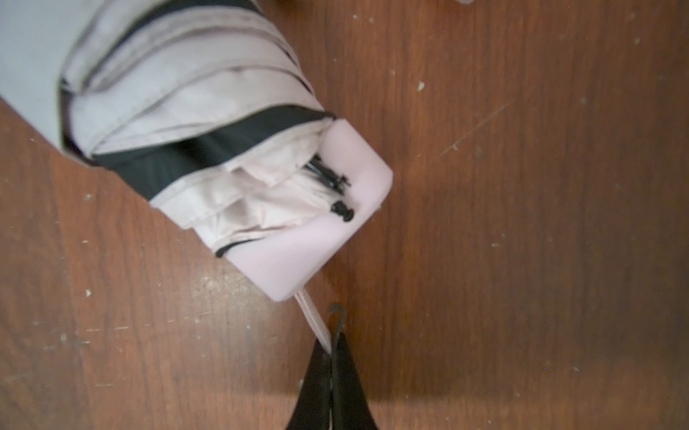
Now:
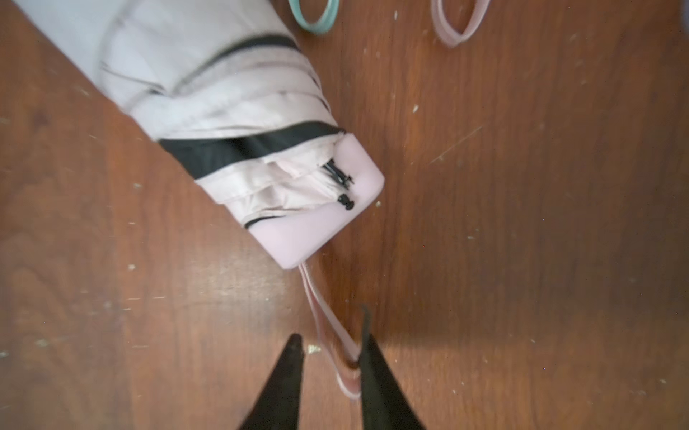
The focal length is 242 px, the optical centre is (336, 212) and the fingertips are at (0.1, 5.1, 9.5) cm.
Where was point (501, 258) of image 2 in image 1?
[534, 268]
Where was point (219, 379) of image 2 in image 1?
[197, 421]
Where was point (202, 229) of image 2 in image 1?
[167, 245]
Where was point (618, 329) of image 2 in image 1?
[684, 354]
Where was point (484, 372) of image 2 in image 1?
[515, 408]
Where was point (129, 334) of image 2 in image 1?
[89, 371]
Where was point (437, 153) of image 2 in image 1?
[450, 141]
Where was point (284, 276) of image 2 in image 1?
[266, 299]
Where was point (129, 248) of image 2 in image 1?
[83, 270]
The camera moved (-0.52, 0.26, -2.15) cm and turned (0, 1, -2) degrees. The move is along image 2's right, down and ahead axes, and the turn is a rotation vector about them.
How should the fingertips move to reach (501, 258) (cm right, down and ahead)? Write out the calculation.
In image 1: (534, 268)
Lens distortion: small
Corrected for the turn = (534, 268) rotated by (0, -1, 2) degrees = (525, 274)
Disparity in x = 525 - 501 = 24 px
Pixels from centre = 525 - 336 = 189 px
Depth = (focal length * move right - pixels from centre * move ahead) / disparity = (242 * (-0.52) - 189 * (-2.15)) / 24 = (-125.84 - (-406.35)) / 24 = 280.51 / 24 = 11.7 cm
Right of the camera = (x - centre x) * depth / focal length = (501 - 336) * 11.7 / 242 = 8.0 cm
Down from the camera = (y - centre y) * depth / focal length = (258 - 212) * 11.7 / 242 = 2.2 cm
From the fingertips = (right, down, depth) - fingertips = (8.0, 2.2, 11.7) - (0.1, 5.1, 9.5) = (7.9, -2.9, 2.2) cm
Would the fingertips close on that exact spot? no
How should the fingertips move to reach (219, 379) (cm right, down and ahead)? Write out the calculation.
In image 1: (197, 421)
Lens distortion: small
Corrected for the turn = (197, 421) rotated by (0, -1, 2) degrees = (184, 418)
Disparity in y = 418 - 379 = 39 px
Pixels from centre = 418 - 212 = 206 px
Depth = (focal length * move down - pixels from centre * move ahead) / disparity = (242 * 0.26 - 206 * (-2.15)) / 39 = (62.92 - (-442.9)) / 39 = 505.82 / 39 = 13.0 cm
Right of the camera: about -6.3 cm
Down from the camera: about 8.4 cm
From the fingertips = (right, down, depth) - fingertips = (-6.3, 8.4, 13.0) - (0.1, 5.1, 9.5) = (-6.4, 3.3, 3.5) cm
Would the fingertips close on that exact spot? no
